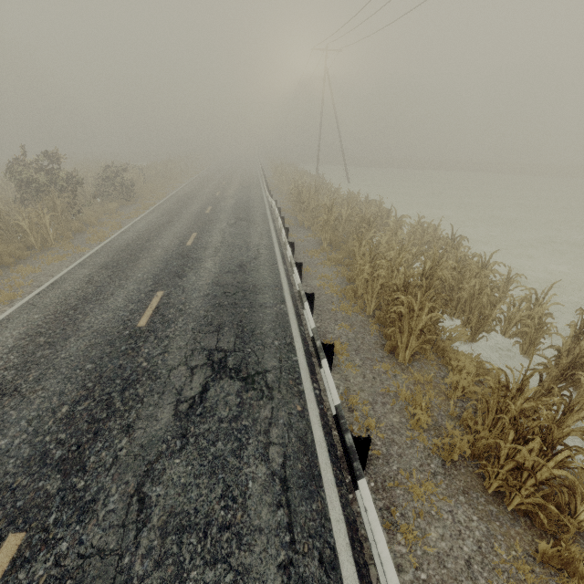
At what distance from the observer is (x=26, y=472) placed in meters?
3.87

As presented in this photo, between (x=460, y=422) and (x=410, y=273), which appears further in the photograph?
(x=410, y=273)

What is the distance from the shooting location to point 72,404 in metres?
4.85

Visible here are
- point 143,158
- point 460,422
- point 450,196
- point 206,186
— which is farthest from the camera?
point 143,158

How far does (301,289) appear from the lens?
23.6ft

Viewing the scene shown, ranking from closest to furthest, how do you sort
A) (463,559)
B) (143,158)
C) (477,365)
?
(463,559)
(477,365)
(143,158)

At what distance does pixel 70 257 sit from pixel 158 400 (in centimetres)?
940

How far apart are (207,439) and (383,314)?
5.14 metres

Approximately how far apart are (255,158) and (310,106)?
19764mm

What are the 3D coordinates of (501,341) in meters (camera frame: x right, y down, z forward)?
(5.59, 1.33, 7.80)

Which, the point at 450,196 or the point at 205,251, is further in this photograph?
the point at 450,196

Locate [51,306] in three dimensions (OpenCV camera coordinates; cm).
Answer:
(-634, 37, 770)

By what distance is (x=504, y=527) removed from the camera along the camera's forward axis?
3688mm

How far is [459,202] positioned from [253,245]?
24.0 m

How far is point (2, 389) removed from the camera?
5.14 metres

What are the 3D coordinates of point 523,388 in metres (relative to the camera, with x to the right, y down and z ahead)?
(3.04, 1.27, 3.84)

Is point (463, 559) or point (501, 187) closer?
point (463, 559)

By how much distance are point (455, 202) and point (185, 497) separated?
102 feet

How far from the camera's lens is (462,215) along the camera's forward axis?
2242cm

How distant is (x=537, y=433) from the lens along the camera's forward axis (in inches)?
138

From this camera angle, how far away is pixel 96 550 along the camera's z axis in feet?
10.4
